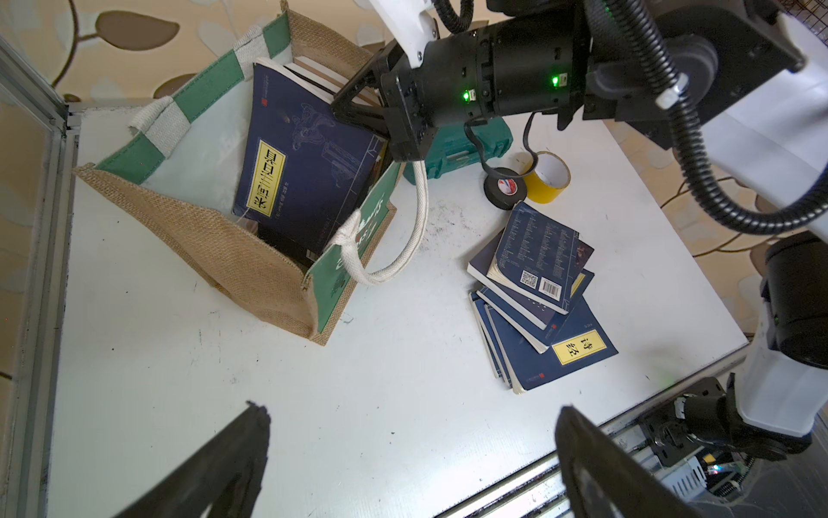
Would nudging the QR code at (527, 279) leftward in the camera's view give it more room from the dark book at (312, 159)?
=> no
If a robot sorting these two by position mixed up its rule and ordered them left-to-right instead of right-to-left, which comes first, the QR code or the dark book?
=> the dark book
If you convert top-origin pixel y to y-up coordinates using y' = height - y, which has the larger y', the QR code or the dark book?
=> the dark book
